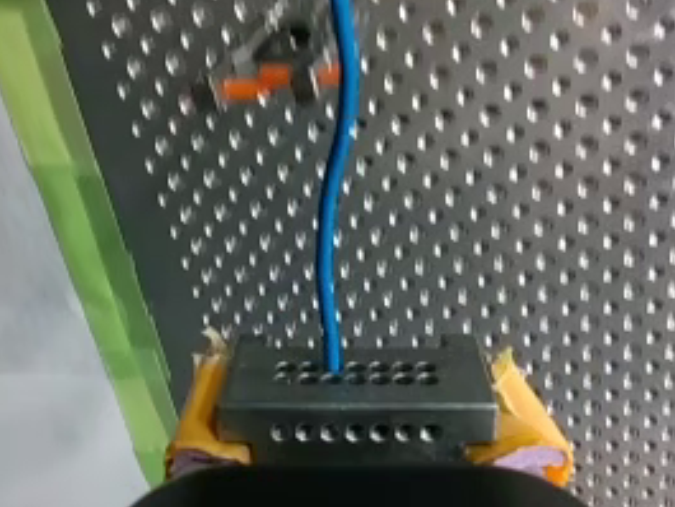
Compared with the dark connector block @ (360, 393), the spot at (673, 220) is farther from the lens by 237 millimetres.
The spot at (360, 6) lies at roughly 327 millimetres from the camera.
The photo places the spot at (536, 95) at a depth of 332 millimetres.
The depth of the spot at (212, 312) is 439 millimetres.
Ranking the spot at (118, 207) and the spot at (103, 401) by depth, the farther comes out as the spot at (103, 401).
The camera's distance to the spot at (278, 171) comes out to 380 millimetres.
